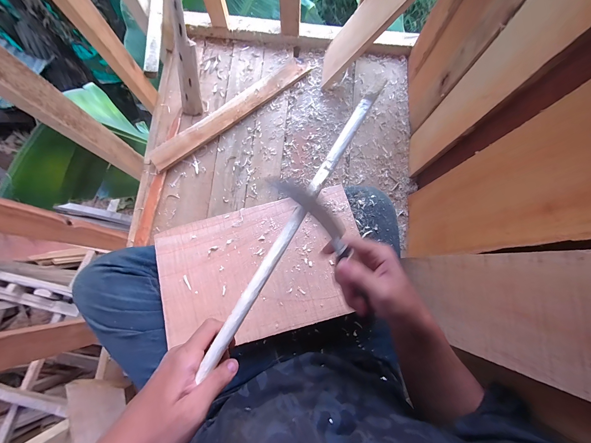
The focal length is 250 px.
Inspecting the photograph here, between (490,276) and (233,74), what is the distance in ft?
2.52

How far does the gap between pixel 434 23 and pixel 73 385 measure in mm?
1115

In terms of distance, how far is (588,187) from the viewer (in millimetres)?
248

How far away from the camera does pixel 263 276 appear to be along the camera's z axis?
0.24 metres

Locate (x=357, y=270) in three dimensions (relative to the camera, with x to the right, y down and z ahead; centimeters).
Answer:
(6.5, 5.2, 26.1)

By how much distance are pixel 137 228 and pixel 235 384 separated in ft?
1.49

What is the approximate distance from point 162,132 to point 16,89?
32.1 cm

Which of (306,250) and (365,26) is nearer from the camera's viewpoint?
(306,250)

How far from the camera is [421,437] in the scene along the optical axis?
24.5 cm

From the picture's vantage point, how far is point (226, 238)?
1.335ft

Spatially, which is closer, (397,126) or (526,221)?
(526,221)

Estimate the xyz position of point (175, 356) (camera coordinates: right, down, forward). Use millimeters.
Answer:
(-113, 128, 236)

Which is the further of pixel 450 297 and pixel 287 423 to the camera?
pixel 450 297

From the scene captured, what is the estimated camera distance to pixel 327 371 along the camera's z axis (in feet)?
1.22

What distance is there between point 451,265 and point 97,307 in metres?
0.54

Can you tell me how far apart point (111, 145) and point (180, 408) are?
56.2 centimetres

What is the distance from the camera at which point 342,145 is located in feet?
0.82

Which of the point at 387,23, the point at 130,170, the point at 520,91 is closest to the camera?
the point at 520,91

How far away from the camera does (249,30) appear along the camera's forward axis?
0.70m

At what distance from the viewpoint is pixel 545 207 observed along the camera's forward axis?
0.945 ft

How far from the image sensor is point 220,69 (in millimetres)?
723

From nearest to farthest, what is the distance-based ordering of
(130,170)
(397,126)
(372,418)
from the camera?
1. (372,418)
2. (130,170)
3. (397,126)

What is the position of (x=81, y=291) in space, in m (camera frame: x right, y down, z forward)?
(-0.320, 0.105, 0.371)
